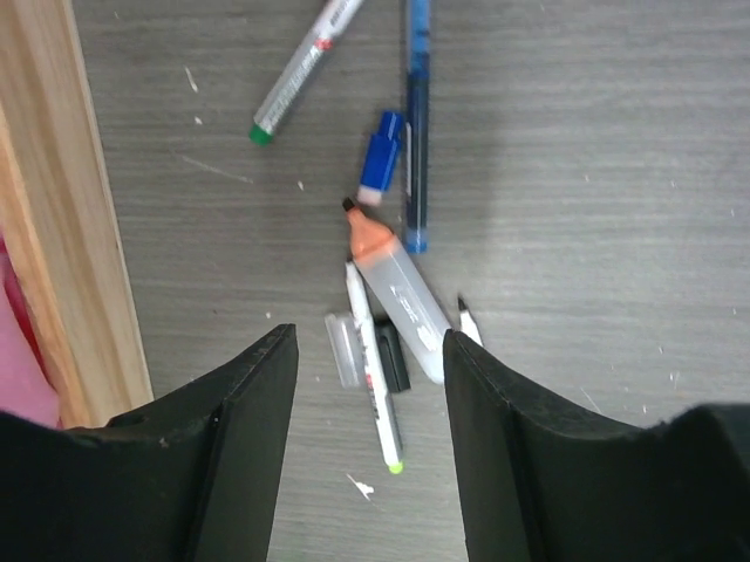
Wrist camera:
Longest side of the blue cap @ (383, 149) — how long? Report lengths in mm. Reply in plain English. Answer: The estimate for the length of the blue cap @ (383, 149) is 40mm.
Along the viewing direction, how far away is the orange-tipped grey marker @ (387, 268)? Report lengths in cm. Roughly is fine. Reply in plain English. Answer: Along the camera's viewing axis, the orange-tipped grey marker @ (387, 268) is 21cm out.
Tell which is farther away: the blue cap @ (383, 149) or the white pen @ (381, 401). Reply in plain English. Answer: Of the two, the blue cap @ (383, 149) and the white pen @ (381, 401), the farther is the white pen.
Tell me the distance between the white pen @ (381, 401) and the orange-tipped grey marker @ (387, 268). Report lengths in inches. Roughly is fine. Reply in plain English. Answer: The orange-tipped grey marker @ (387, 268) lies at a distance from the white pen @ (381, 401) of about 3in.
